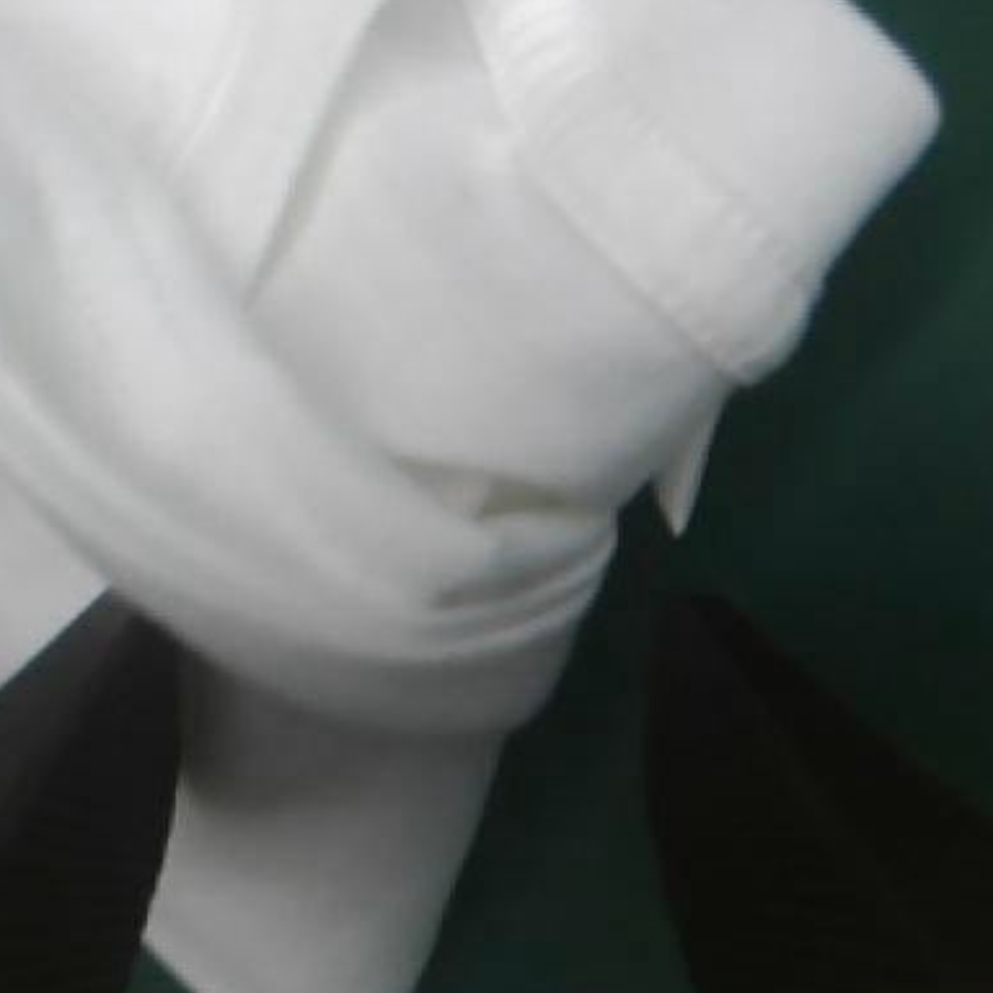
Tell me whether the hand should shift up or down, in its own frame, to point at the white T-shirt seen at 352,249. Up
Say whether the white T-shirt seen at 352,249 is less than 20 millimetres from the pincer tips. No
